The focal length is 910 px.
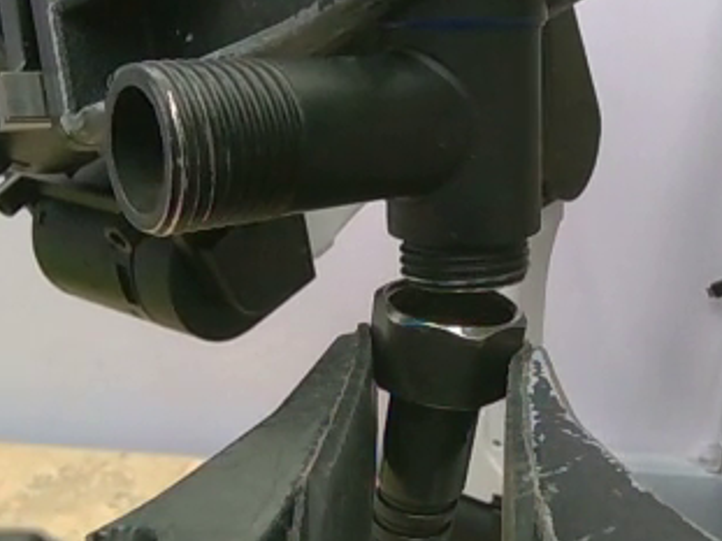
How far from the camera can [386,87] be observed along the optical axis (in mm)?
118

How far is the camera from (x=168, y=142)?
0.332ft

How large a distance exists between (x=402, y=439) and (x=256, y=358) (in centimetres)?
79.7

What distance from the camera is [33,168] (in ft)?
0.89

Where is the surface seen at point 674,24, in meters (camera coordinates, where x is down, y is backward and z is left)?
(-0.223, -0.779, -0.283)

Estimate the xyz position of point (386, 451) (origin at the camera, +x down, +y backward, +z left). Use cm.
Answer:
(2.9, -15.0, -0.5)

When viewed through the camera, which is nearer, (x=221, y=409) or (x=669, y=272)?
(x=669, y=272)

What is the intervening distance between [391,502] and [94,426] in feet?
2.88

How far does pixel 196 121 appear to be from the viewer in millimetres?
102

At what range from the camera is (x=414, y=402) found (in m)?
0.14

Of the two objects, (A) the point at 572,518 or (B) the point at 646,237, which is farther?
(B) the point at 646,237

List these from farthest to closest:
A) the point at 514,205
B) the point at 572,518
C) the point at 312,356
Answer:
the point at 312,356 > the point at 514,205 > the point at 572,518

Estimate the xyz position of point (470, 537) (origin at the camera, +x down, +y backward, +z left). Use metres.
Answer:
(0.172, -0.592, -0.072)

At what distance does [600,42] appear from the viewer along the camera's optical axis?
793 mm

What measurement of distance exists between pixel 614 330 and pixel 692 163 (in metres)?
0.18

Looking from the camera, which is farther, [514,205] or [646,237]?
[646,237]

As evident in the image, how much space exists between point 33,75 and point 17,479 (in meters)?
0.77

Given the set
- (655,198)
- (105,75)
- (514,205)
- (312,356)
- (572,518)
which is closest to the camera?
(572,518)

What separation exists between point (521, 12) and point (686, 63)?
736 millimetres

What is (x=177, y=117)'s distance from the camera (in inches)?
3.97

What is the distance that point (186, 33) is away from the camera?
6.30 inches

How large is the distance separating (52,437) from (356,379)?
0.93 m

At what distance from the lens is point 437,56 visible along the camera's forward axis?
0.404 feet
